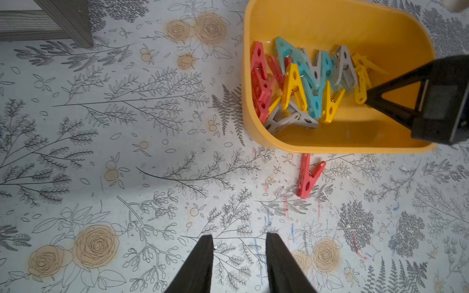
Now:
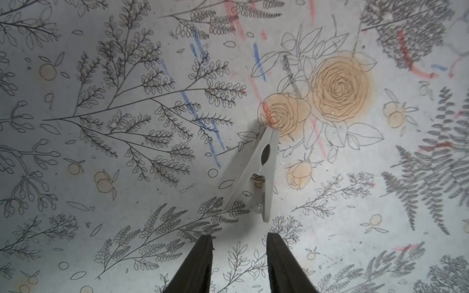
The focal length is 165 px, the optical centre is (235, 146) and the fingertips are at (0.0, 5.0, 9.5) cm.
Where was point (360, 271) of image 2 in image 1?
out of view
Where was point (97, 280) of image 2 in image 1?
out of view
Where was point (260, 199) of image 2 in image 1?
out of view
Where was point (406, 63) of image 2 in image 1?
[355, 249]
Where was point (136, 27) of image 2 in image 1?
[243, 202]
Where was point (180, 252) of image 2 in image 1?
out of view
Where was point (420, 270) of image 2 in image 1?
out of view
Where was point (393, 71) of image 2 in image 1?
[349, 251]
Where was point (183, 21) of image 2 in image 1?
[264, 205]
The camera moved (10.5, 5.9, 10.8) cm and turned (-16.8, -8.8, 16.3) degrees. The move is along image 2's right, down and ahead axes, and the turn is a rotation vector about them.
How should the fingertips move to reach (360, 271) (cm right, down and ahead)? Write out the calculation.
Match in image 1: out of view, so can't triangulate
Depth by eye ≈ 11.9 cm
Right of the camera ≈ 9.0 cm
Down from the camera ≈ 8.5 cm
From the fingertips = (right, down, depth) - fingertips = (9.0, 8.5, 11.9) - (0.0, 5.0, 9.5) = (9.0, 3.5, 2.4) cm
Would closing now pinch that exact spot? no
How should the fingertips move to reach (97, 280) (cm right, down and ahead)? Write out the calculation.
Match in image 1: out of view, so can't triangulate
Depth by eye ≈ 11.3 cm
Right of the camera ≈ -9.5 cm
Down from the camera ≈ 8.6 cm
From the fingertips = (right, down, depth) - fingertips = (-9.5, 8.6, 11.3) - (0.0, 5.0, 9.5) = (-9.5, 3.6, 1.8) cm
Would closing now pinch that exact spot? no
